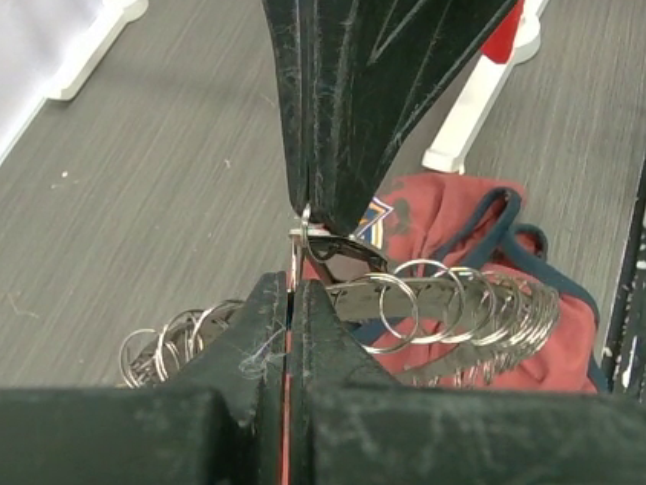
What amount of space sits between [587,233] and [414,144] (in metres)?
0.18

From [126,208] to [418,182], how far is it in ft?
1.05

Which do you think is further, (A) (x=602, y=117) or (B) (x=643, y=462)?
(A) (x=602, y=117)

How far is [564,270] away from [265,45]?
43.5 cm

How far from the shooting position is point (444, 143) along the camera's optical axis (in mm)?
573

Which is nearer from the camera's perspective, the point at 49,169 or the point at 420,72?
the point at 420,72

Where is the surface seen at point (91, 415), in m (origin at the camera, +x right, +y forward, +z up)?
(-0.013, 0.033, -0.010)

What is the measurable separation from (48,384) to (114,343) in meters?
0.07

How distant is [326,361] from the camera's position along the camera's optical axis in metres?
0.09

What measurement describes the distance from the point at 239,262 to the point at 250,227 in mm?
39

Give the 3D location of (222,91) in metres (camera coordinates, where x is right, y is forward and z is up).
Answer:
(-0.119, 0.703, 0.180)

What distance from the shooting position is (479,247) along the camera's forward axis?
49.3 cm

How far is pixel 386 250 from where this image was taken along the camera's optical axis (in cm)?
49.5

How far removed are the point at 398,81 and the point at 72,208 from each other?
61.2 centimetres

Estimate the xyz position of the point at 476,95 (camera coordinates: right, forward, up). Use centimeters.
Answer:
(15.1, 59.2, 14.5)

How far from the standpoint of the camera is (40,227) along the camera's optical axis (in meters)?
0.67

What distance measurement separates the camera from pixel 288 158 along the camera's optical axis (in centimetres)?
13.5

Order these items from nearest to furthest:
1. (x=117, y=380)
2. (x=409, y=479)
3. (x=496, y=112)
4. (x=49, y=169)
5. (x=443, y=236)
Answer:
(x=409, y=479) → (x=443, y=236) → (x=117, y=380) → (x=496, y=112) → (x=49, y=169)

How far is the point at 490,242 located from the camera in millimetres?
496

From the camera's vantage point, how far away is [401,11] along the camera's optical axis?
128mm

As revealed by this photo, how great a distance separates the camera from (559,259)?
516 millimetres

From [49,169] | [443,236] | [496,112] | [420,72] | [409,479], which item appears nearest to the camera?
[409,479]
